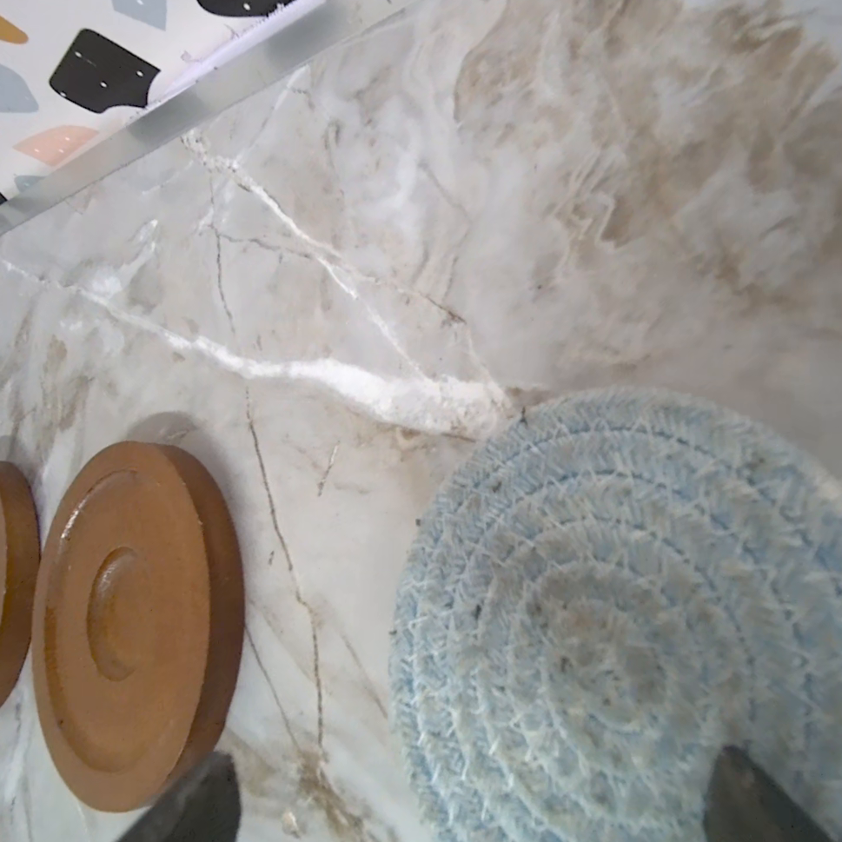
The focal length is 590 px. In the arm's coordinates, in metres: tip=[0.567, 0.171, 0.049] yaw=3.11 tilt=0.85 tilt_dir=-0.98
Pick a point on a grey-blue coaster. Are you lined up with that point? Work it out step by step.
Grey-blue coaster: pixel (642, 653)
Where the gripper would land, going straight down: (538, 749)
Gap right in the image: about 0.021 m
Gap up in the image: about 0.019 m
Image right, in the arm's axes = (cos(yaw), sin(yaw)) = (cos(3.11), sin(3.11)) = (-1.000, 0.032)
Image up, in the arm's axes = (-sin(yaw), cos(yaw)) = (-0.032, -1.000)
Move = gap right * image right + gap up * image up = 0.021 * (-1.000, 0.032) + 0.019 * (-0.032, -1.000) = (-0.022, -0.018) m
Target = tip + move = (0.567, 0.171) + (-0.022, -0.018) = (0.545, 0.153) m
Length of the move = sqrt((-0.022)^2 + (-0.018)^2) = 0.028 m
Lined up (within 0.02 m)? 0.028 >= 0.02, so no
